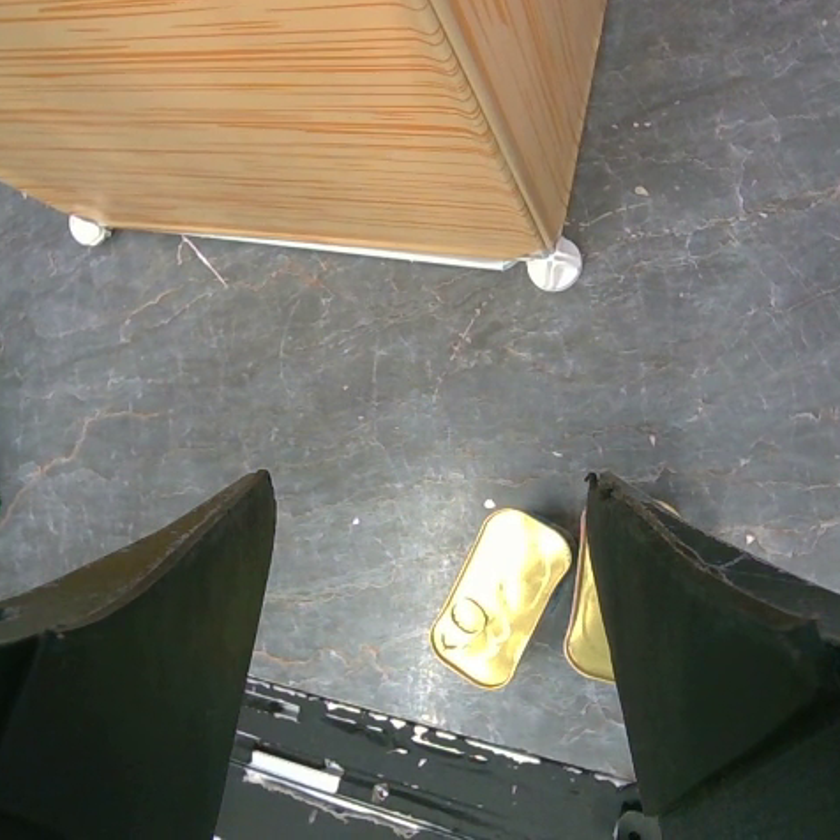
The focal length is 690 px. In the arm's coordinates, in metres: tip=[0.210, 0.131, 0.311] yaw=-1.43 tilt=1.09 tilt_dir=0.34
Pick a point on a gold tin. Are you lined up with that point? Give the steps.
Gold tin: at (516, 565)
Where the gripper would land, going straight down: (604, 520)
Offset right in the picture ≈ -0.045 m
Offset up in the picture ≈ -0.026 m
Picture right, in the arm's axes = (cos(yaw), sin(yaw)) = (cos(-1.43), sin(-1.43)) = (0.140, -0.990)
Picture up, in the arm's axes = (-sin(yaw), cos(yaw)) = (0.990, 0.140)
Move = offset right · picture right + offset up · picture up = -0.045 · (0.140, -0.990) + (-0.026) · (0.990, 0.140) = (-0.032, 0.041) m
Goal = tip + move = (0.210, 0.131) + (-0.032, 0.041) = (0.178, 0.172) m
Distance to move = √((-0.032)² + 0.041²) = 0.052 m
Lined up (within 0.02 m)? 0.052 ≥ 0.02, so no
